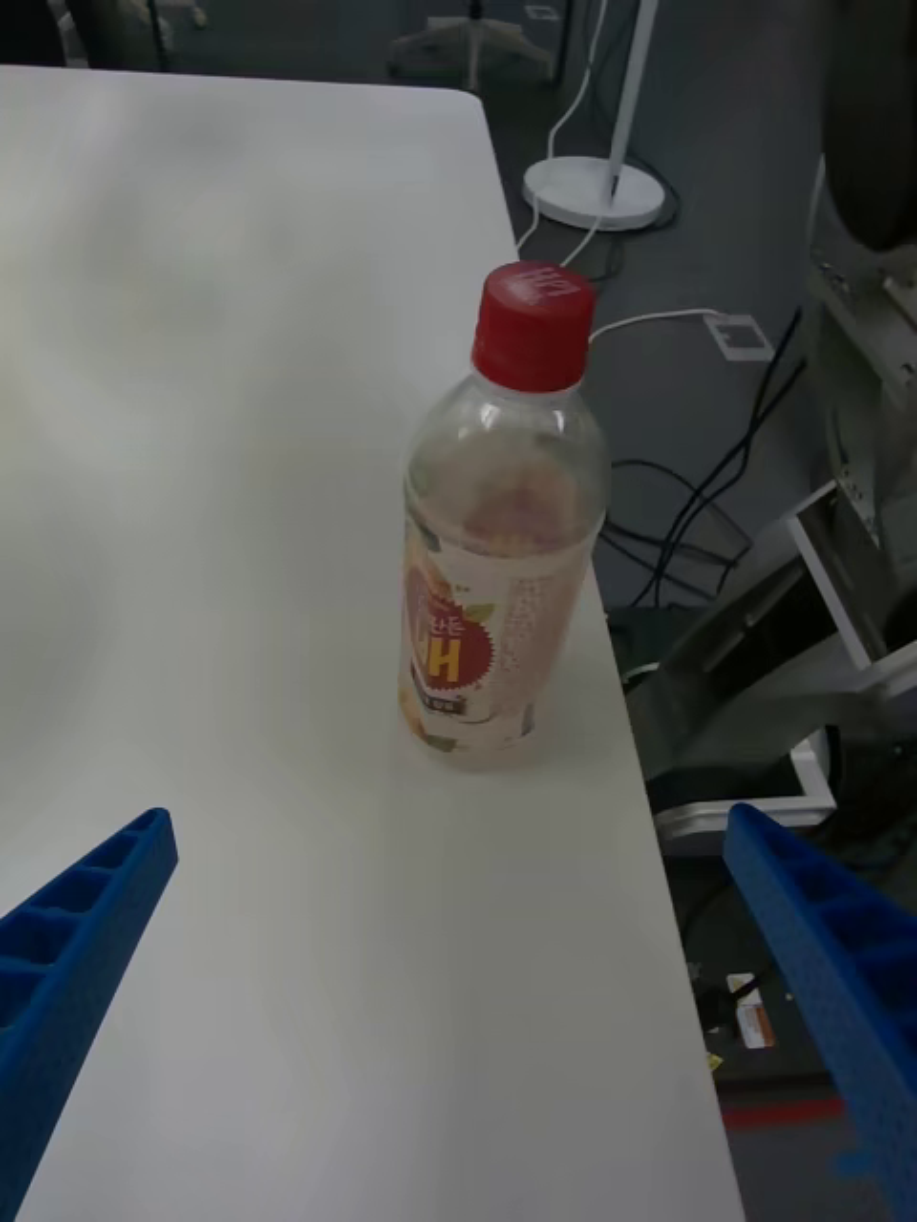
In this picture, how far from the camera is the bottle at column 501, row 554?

23.2 cm

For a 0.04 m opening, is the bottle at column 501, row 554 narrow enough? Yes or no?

no

